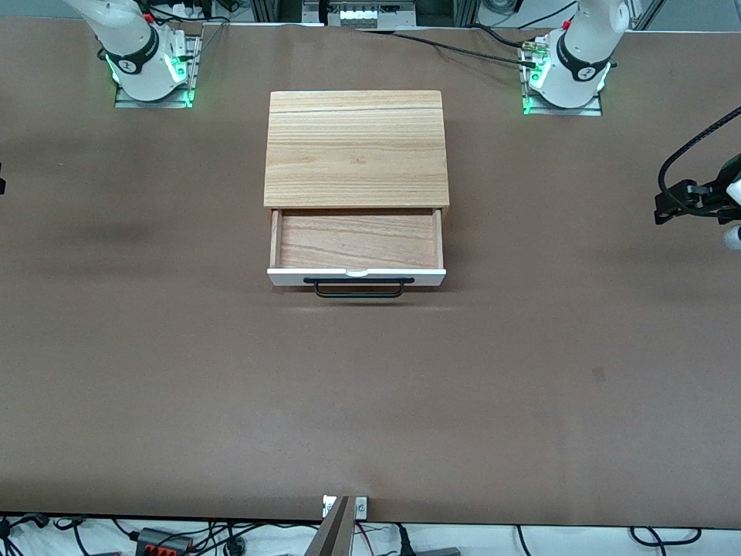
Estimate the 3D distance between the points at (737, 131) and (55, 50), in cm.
174.0
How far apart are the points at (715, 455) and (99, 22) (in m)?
1.522
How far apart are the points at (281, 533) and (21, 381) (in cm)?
62.3
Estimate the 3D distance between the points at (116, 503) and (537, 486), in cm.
81.4
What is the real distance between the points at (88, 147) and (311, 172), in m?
0.640
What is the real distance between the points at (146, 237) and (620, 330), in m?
1.071
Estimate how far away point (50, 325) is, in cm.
108.6
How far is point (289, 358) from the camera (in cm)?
106.1
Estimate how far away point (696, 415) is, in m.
1.021
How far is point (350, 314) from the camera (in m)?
1.092
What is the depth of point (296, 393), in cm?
103.8
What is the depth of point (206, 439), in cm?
101.0
